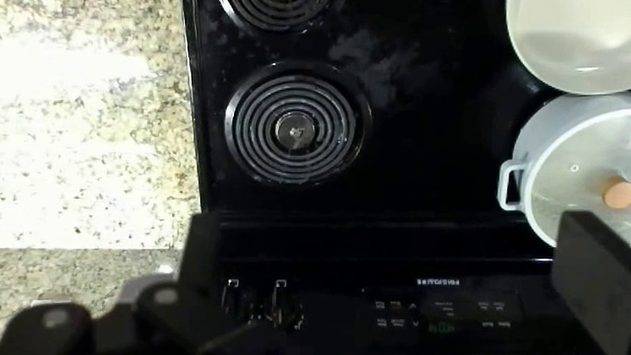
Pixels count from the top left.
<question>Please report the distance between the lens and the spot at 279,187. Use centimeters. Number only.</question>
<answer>104.1</answer>
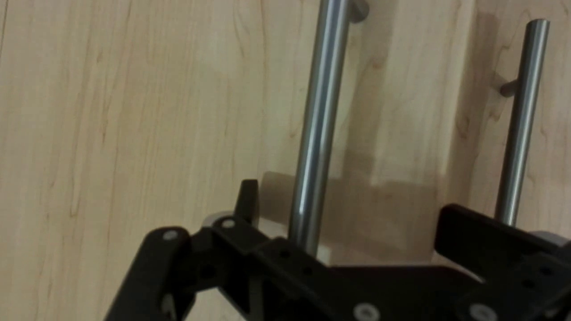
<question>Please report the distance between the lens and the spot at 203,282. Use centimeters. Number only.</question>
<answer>11.4</answer>
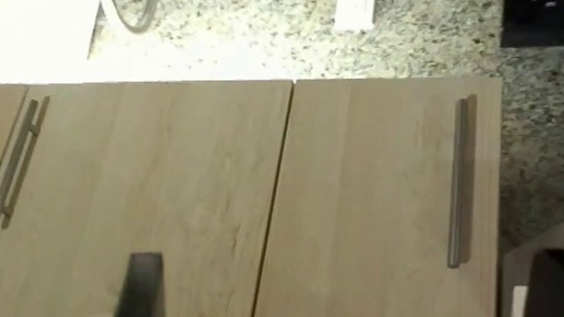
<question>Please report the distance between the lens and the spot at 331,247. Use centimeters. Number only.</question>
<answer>76.1</answer>
